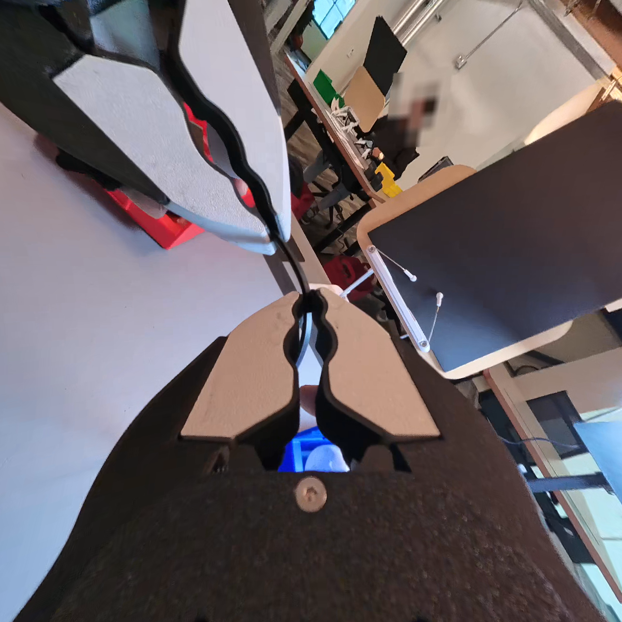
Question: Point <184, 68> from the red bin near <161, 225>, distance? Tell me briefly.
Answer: About 26.5 cm apart.

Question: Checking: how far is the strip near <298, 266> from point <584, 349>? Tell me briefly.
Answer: About 563.1 cm apart.

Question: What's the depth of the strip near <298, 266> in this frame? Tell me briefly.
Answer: Estimated at 14.0 cm.

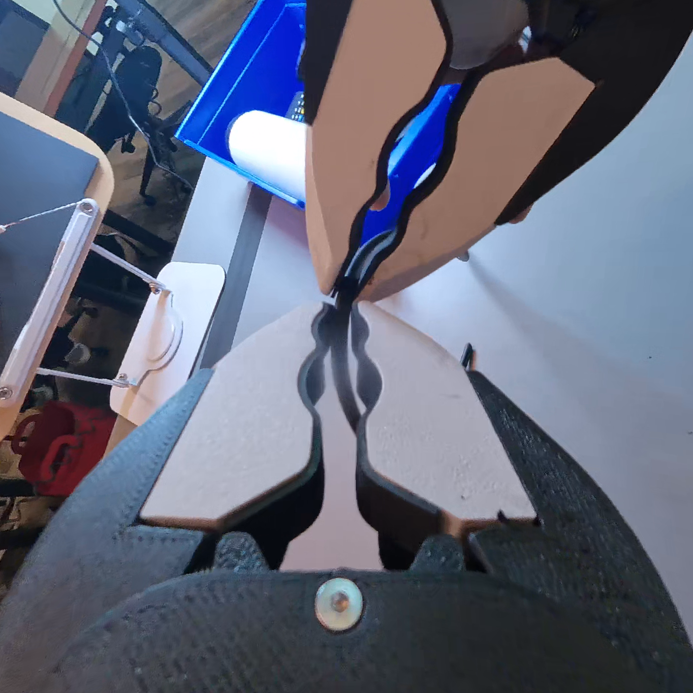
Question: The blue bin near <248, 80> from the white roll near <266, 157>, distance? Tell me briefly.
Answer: About 15.7 cm apart.

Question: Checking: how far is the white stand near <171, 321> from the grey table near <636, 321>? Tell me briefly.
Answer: About 50.1 cm apart.

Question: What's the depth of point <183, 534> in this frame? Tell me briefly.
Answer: Estimated at 6.2 cm.

